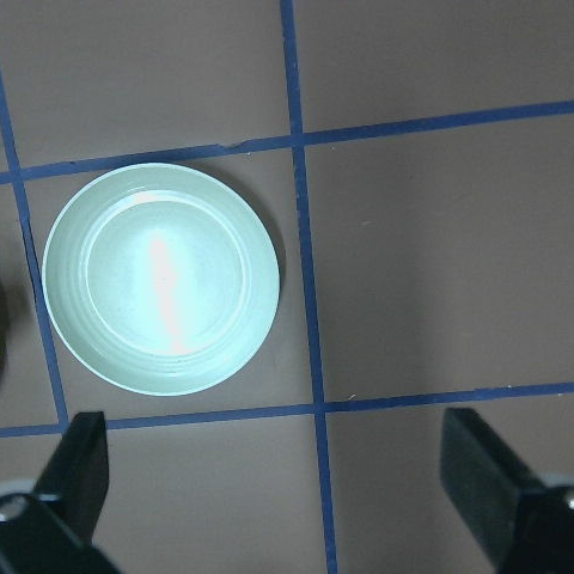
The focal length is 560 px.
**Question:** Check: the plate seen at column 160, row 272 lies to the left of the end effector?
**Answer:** Yes

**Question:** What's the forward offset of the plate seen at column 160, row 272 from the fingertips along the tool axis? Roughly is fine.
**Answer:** 32 centimetres

